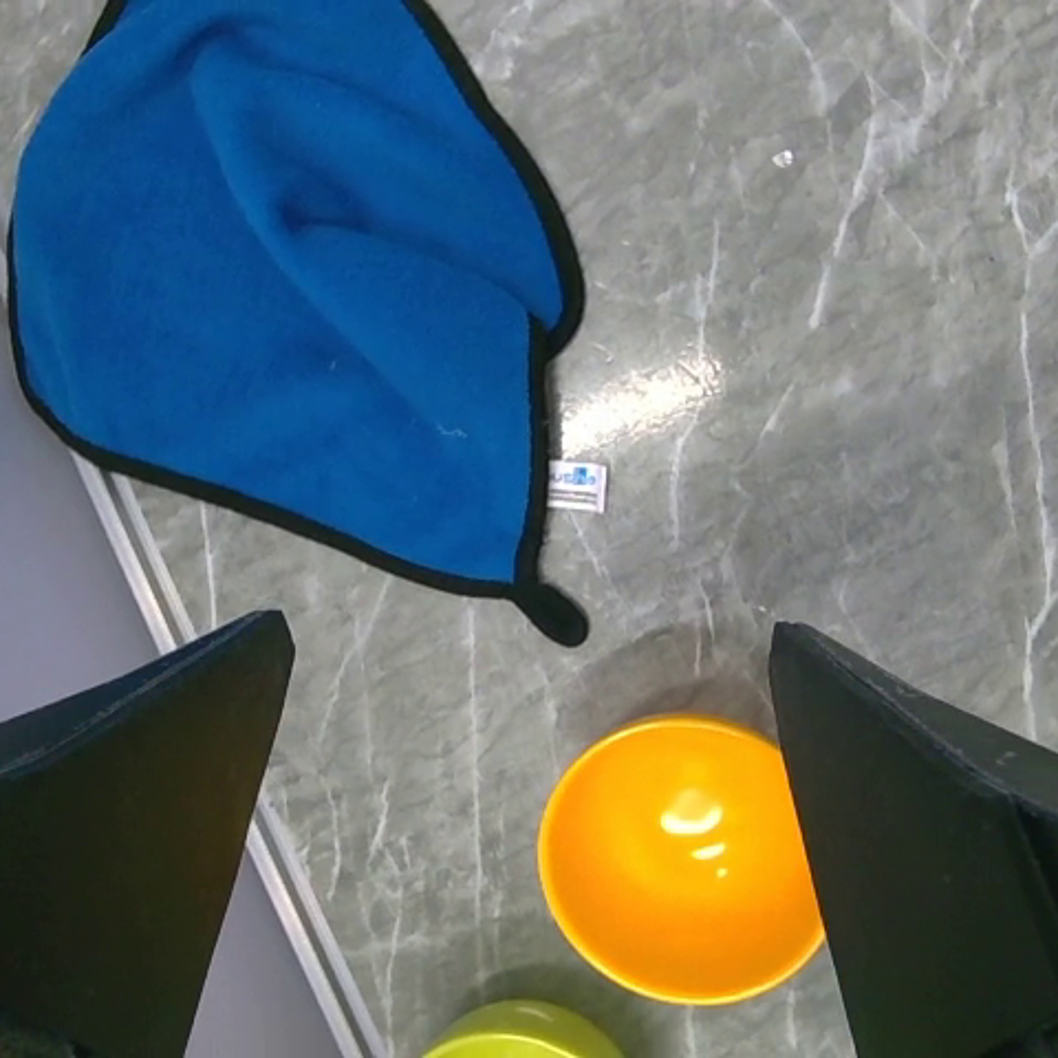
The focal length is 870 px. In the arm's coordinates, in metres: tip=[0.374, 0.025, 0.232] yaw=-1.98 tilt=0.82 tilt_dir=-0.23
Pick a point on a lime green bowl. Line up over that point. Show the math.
Lime green bowl: pixel (516, 1026)
Spot straight below the gripper: (647, 537)
Gap right in the picture ≈ -0.043 m
Gap up in the picture ≈ -0.196 m
Picture right, in the arm's axes = (cos(yaw), sin(yaw)) = (cos(-1.98), sin(-1.98)) = (-0.398, -0.917)
Picture up, in the arm's axes = (-sin(yaw), cos(yaw)) = (0.917, -0.398)
Move = gap right * picture right + gap up * picture up = -0.043 * (-0.398, -0.917) + (-0.196) * (0.917, -0.398) = (-0.163, 0.117) m
New position = tip + move = (0.374, 0.025) + (-0.163, 0.117) = (0.211, 0.142) m
Distance to move = sqrt((-0.163)^2 + 0.117^2) = 0.201 m
Already lined up (within 0.02 m)? 0.201 >= 0.02, so no
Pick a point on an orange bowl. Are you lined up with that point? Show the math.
Orange bowl: pixel (675, 869)
Spot straight below the gripper: (647, 537)
Gap right in the picture ≈ 0.017 m
Gap up in the picture ≈ -0.138 m
Picture right, in the arm's axes = (cos(yaw), sin(yaw)) = (cos(-1.98), sin(-1.98)) = (-0.398, -0.917)
Picture up, in the arm's axes = (-sin(yaw), cos(yaw)) = (0.917, -0.398)
Move = gap right * picture right + gap up * picture up = 0.017 * (-0.398, -0.917) + (-0.138) * (0.917, -0.398) = (-0.133, 0.039) m
New position = tip + move = (0.374, 0.025) + (-0.133, 0.039) = (0.241, 0.064) m
Distance to move = sqrt((-0.133)^2 + 0.039^2) = 0.139 m
Lined up (within 0.02 m)? 0.139 >= 0.02, so no
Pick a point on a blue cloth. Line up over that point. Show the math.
Blue cloth: pixel (340, 351)
Spot straight below the gripper: (647, 537)
Gap right in the picture ≈ -0.132 m
Gap up in the picture ≈ 0.077 m
Picture right, in the arm's axes = (cos(yaw), sin(yaw)) = (cos(-1.98), sin(-1.98)) = (-0.398, -0.917)
Picture up, in the arm's axes = (-sin(yaw), cos(yaw)) = (0.917, -0.398)
Move = gap right * picture right + gap up * picture up = -0.132 * (-0.398, -0.917) + 0.077 * (0.917, -0.398) = (0.123, 0.090) m
New position = tip + move = (0.374, 0.025) + (0.123, 0.090) = (0.497, 0.115) m
Distance to move = sqrt(0.123^2 + 0.090^2) = 0.152 m
Already lined up (within 0.02 m)? 0.152 >= 0.02, so no
